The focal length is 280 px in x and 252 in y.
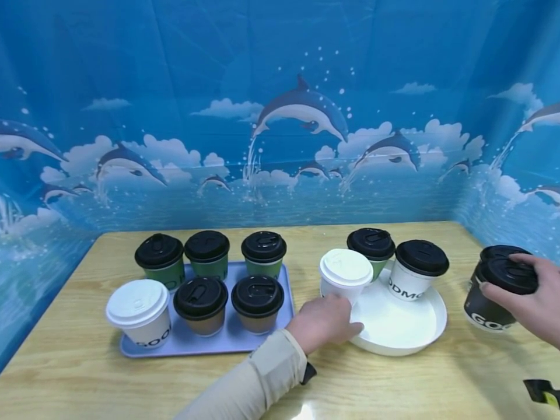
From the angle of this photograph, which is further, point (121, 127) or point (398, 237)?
point (398, 237)

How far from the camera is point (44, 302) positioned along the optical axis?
55.0 cm

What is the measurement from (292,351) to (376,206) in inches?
20.02

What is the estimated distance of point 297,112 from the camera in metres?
0.547

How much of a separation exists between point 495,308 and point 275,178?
1.552ft

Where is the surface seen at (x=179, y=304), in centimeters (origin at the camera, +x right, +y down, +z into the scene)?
(-16.1, 16.7, 43.6)

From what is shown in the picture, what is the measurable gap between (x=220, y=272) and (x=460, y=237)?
0.646m

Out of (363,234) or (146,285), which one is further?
(363,234)

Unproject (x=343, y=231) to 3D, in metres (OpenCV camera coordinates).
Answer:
(0.175, 0.067, 0.774)

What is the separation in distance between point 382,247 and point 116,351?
51.4cm

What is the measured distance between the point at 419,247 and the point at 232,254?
1.330 feet

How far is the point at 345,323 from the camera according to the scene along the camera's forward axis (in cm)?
41.0

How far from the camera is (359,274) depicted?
0.469 m

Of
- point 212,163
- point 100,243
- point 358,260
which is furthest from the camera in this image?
point 100,243

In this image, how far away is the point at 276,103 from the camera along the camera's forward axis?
1.741ft

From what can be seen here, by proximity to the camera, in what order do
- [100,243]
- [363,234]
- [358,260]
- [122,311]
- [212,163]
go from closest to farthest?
[122,311], [358,260], [363,234], [212,163], [100,243]

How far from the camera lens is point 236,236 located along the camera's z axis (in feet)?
2.399

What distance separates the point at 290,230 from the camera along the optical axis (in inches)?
30.31

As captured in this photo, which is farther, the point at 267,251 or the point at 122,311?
the point at 267,251

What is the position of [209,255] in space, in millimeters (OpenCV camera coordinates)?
(-135, 96, 522)

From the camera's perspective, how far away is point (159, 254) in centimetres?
51.3

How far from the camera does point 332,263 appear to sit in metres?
0.481

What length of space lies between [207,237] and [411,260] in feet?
1.234
